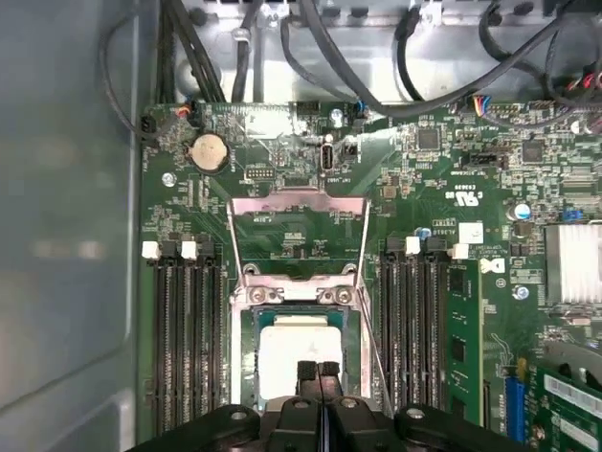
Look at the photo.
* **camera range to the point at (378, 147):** 0.214 meters
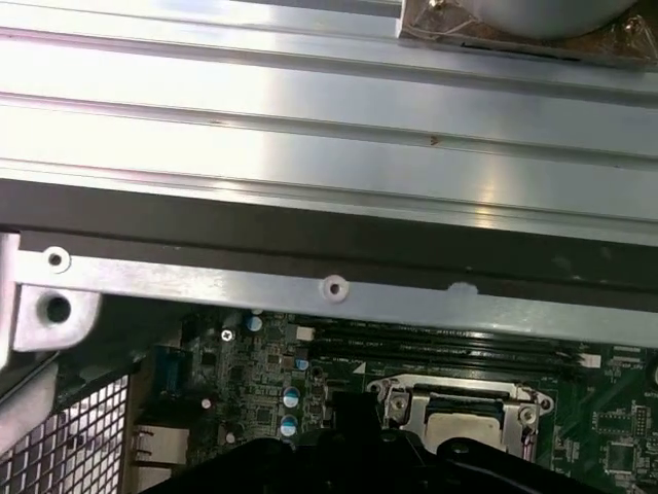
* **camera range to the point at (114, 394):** 0.173 meters
